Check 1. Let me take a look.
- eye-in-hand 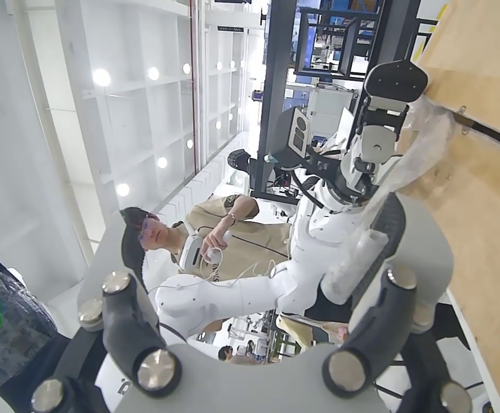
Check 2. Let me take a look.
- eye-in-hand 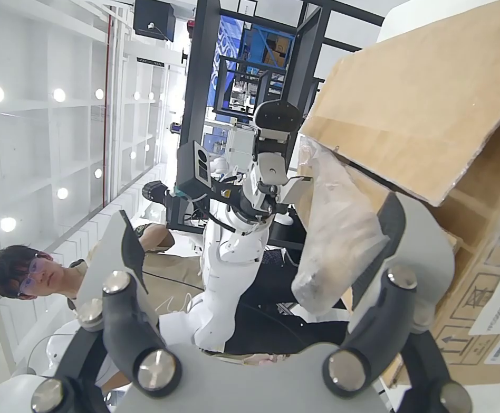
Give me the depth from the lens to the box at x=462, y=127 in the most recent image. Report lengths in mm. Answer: 118 millimeters or so.
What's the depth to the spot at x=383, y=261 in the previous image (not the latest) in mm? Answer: Its depth is about 80 millimeters.
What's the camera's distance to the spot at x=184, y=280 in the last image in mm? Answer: The camera is 955 millimeters from the spot at x=184, y=280 in the last image.
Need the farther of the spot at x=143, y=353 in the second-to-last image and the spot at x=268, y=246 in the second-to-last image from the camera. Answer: I'd go with the spot at x=268, y=246 in the second-to-last image.
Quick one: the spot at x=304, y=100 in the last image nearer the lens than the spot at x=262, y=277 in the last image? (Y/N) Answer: Y
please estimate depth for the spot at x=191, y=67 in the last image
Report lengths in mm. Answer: It's 676 millimeters away.
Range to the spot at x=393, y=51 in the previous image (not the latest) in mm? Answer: Somewhere near 594 millimeters.
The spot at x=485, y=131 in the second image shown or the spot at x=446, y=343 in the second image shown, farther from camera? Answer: The spot at x=446, y=343 in the second image shown is the farther one.
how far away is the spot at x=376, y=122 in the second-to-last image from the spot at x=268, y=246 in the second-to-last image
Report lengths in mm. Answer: My estimate is 774 millimeters.
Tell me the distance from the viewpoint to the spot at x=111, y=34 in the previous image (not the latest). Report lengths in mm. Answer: 3387 millimeters.
